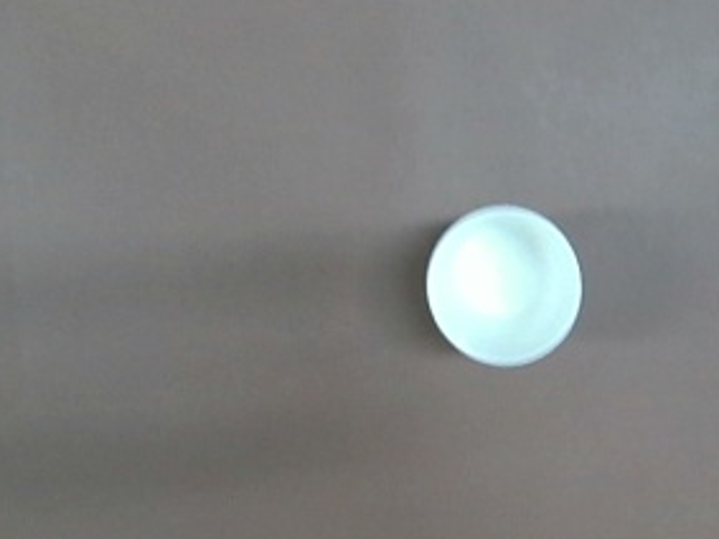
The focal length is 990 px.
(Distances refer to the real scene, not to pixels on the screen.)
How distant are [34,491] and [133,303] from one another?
0.431 ft

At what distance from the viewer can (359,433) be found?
58.0cm

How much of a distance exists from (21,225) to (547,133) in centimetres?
30.6

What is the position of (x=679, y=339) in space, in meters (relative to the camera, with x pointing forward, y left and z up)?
(0.552, -0.185, -0.040)

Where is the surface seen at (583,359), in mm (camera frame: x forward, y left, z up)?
(560, -130, -52)

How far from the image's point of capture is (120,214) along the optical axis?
584 mm

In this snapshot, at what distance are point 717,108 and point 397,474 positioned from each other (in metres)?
0.280

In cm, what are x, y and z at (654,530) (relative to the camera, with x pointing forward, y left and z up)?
(56.4, -17.6, -15.5)

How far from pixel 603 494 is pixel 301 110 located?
0.283 meters

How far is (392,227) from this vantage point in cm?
56.6

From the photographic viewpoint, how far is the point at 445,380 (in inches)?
22.47

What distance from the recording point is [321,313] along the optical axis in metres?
0.576

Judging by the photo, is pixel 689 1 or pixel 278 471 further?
pixel 278 471

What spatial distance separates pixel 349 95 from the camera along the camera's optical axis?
56.2cm

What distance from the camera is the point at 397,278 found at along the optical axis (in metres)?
0.569

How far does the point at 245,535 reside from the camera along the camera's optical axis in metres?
0.594

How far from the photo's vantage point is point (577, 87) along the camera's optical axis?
546mm

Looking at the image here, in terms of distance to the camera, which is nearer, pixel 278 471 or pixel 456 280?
pixel 456 280

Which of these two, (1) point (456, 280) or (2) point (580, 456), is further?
(2) point (580, 456)

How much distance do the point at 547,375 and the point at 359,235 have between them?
135mm

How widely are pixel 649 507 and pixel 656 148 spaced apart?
21.0 cm
